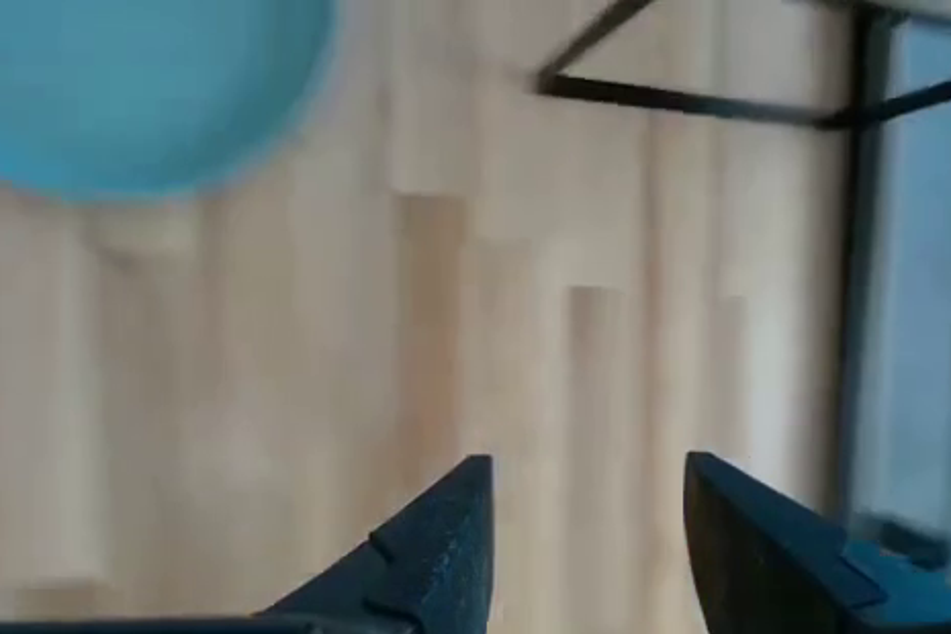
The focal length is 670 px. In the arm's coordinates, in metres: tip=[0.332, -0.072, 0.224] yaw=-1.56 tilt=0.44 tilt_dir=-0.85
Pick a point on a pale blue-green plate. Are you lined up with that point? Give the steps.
Pale blue-green plate: pixel (91, 99)
Spot straight below the gripper: (393, 370)
Gap right in the picture ≈ -0.125 m
Gap up in the picture ≈ 0.115 m
Picture right, in the arm's axes = (cos(yaw), sin(yaw)) = (cos(-1.56), sin(-1.56)) = (0.011, -1.000)
Picture up, in the arm's axes = (-sin(yaw), cos(yaw)) = (1.000, 0.011)
Move = gap right × picture right + gap up × picture up = -0.125 × (0.011, -1.000) + 0.115 × (1.000, 0.011) = (0.114, 0.126) m
Goal = tip + move = (0.332, -0.072) + (0.114, 0.126) = (0.446, 0.054) m
Distance to move = √(0.114² + 0.126²) = 0.170 m
Lined up (within 0.02 m)? 0.170 ≥ 0.02, so no
